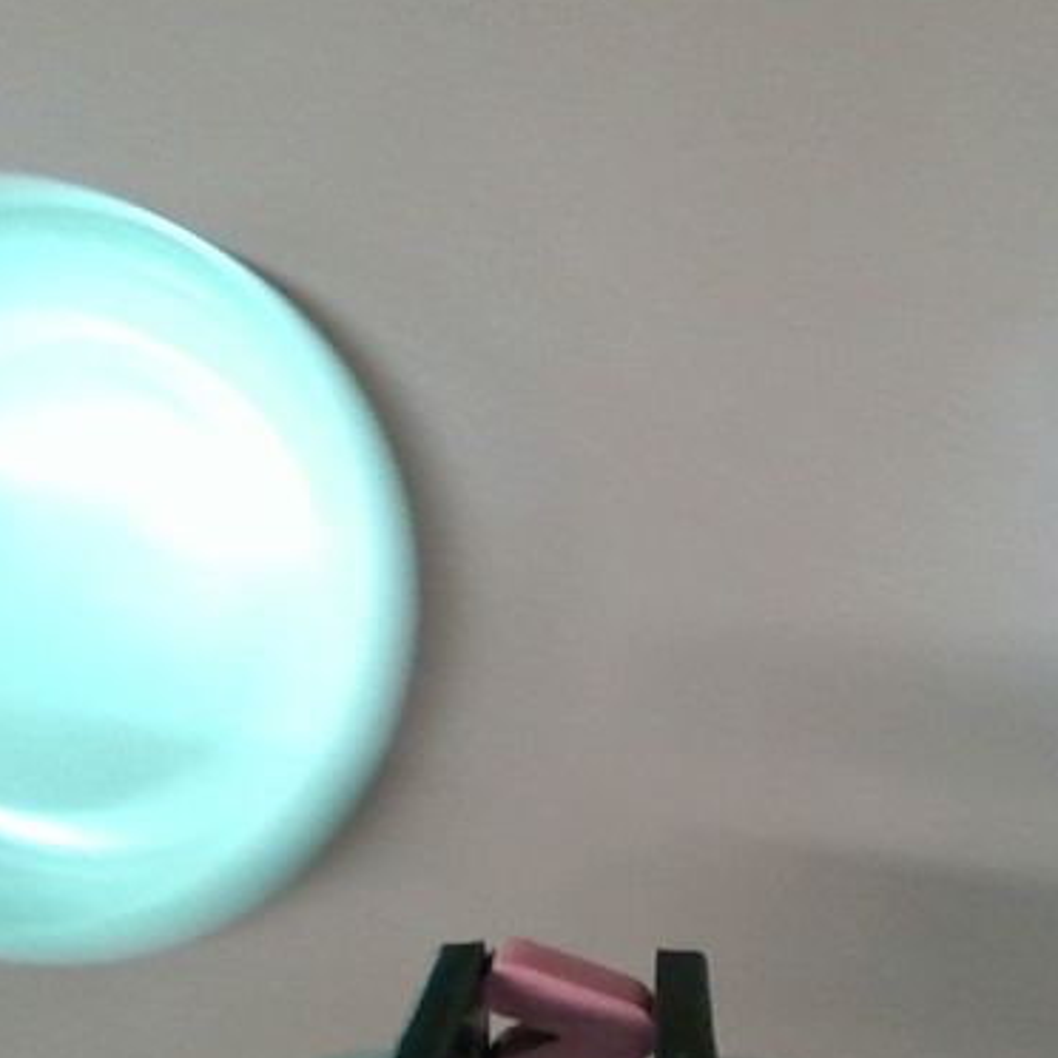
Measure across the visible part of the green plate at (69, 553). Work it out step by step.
Physical span: about 20.0 cm
Edges: (66, 186), (66, 959)
Span in the image = 959 - 186 = 773 px
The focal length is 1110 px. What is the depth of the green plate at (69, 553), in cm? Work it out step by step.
Depth = focal length * physical span / span in the image = 1110 * 20.0 / 773 = 28.7 cm
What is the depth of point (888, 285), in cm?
30.1
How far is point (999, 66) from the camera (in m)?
0.298
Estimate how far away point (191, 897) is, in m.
0.292
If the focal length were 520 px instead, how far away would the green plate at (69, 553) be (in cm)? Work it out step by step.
Depth = focal length * physical span / span in the image = 520 * 20.0 / 773 = 13.5 cm
